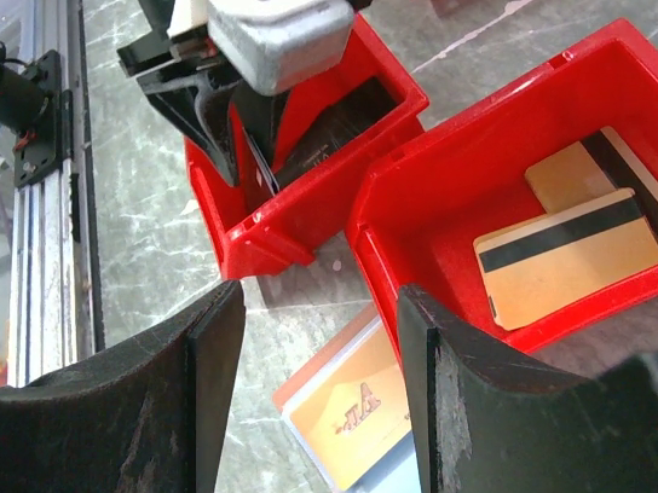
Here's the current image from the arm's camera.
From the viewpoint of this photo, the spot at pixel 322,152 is 36.0 cm away.
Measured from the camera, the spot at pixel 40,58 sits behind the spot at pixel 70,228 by 13.2 cm.
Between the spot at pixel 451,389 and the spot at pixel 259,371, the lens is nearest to the spot at pixel 451,389.
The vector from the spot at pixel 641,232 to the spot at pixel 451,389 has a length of 21.6 cm.
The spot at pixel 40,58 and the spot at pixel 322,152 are 49.3 cm apart.
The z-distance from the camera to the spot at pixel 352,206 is 30.8 cm.
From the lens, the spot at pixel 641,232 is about 24.2 cm away.
